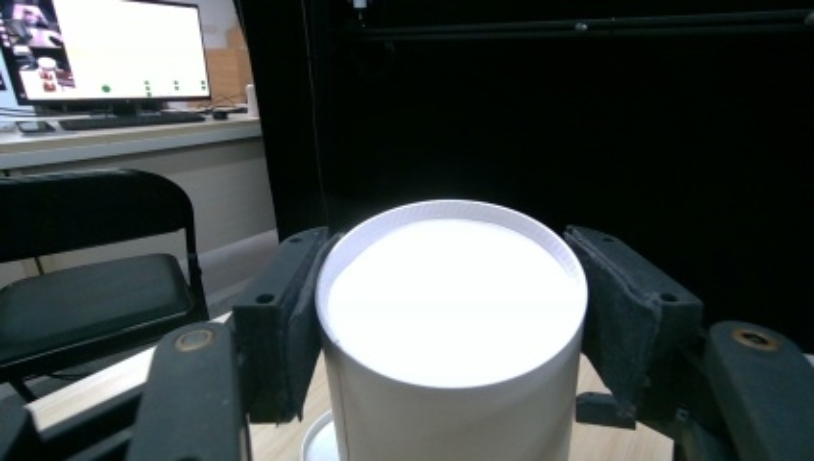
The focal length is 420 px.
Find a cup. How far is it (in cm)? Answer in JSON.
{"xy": [452, 383], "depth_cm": 6.8}
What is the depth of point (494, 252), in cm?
9.4
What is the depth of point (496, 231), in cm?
10.1
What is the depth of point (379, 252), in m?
0.097
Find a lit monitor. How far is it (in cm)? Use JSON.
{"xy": [116, 48], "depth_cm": 146.7}
